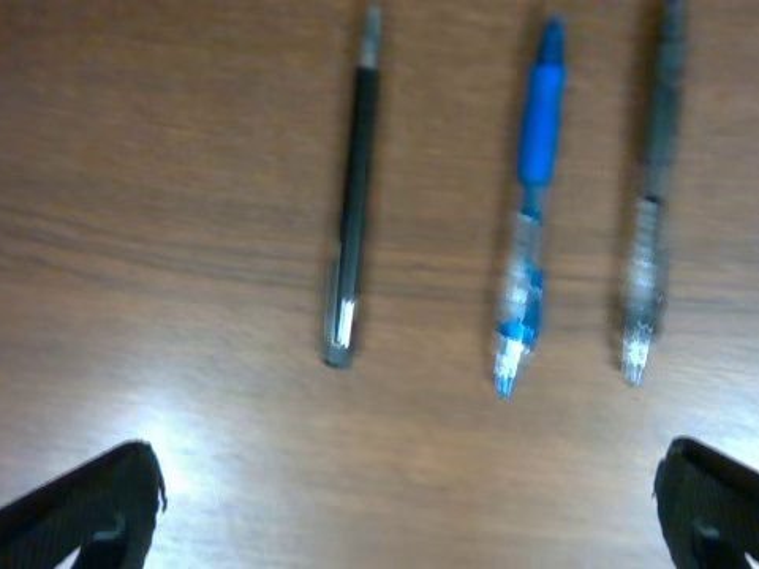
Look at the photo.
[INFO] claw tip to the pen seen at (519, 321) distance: 12.0 centimeters
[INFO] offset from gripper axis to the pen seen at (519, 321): right by 4.1 centimeters and down by 3.2 centimeters
